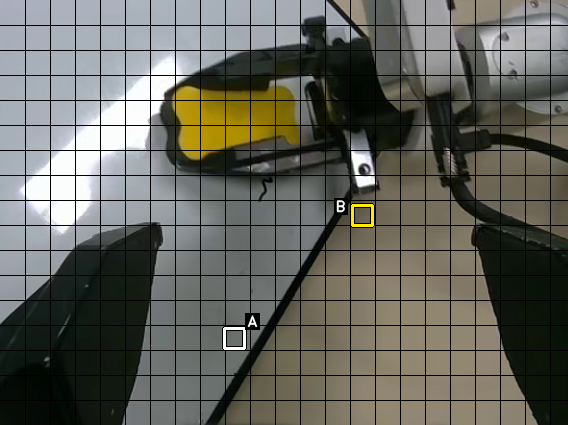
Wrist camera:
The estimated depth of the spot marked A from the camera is 222 millimeters.
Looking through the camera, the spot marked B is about 278 millimeters away.
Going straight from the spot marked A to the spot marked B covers 105 millimeters.
